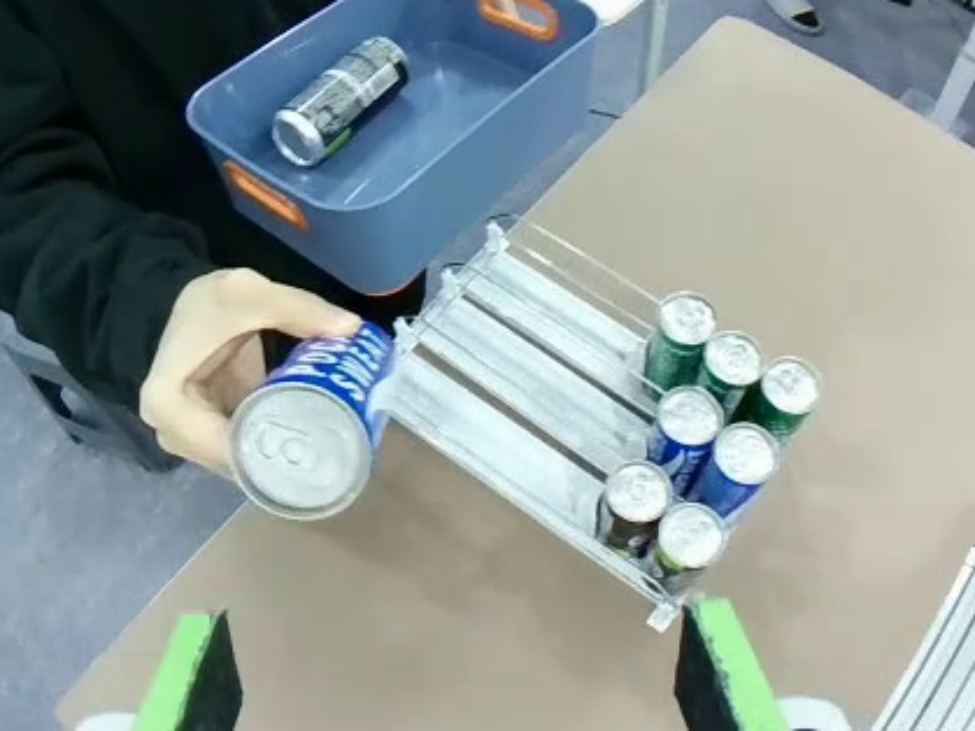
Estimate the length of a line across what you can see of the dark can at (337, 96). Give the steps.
Real size ~ 4.7 cm
Endpoints: (321, 77), (360, 124)
Size in the image = sqrt((360 - 321)**2 + (124 - 77)**2) = 61 px
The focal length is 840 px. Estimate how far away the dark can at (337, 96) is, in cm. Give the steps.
Depth = focal length * real size / size in the image = 840 * 4.7 / 61 = 64.7 cm
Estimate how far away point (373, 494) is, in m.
0.78
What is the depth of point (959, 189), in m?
0.91
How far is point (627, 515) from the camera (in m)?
0.63
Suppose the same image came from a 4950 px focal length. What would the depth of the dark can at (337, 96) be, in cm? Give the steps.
Depth = focal length * real size / size in the image = 4950 * 4.7 / 61 = 381.4 cm
